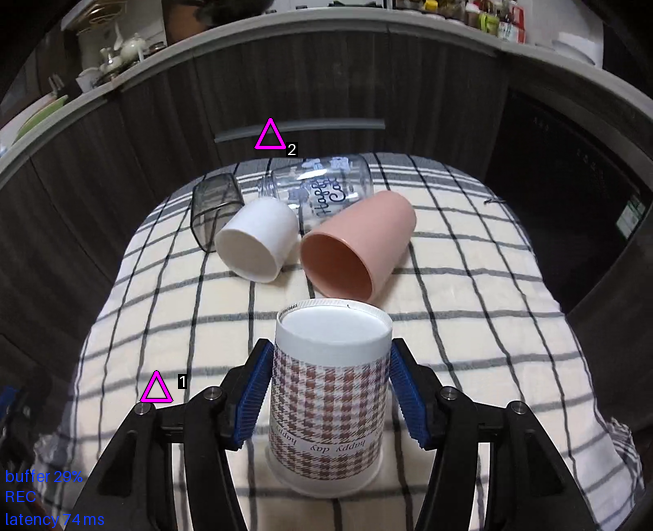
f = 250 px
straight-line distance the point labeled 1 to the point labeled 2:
0.80 m
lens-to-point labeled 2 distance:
0.72 m
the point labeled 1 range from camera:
0.17 m
